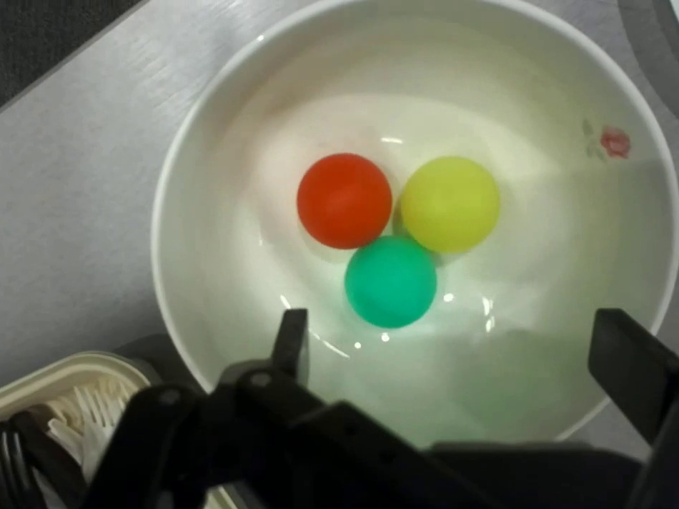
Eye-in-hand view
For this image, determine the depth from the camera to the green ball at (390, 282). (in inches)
Roughly 8.5 in

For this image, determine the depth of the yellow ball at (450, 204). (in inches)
Roughly 8.2 in

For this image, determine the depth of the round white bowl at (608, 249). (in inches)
Roughly 7.8 in

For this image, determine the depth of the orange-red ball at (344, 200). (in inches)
Roughly 8.2 in

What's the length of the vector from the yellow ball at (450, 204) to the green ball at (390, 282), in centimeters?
Roughly 4.0 cm

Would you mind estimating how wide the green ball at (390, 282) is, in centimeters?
Roughly 3.9 cm

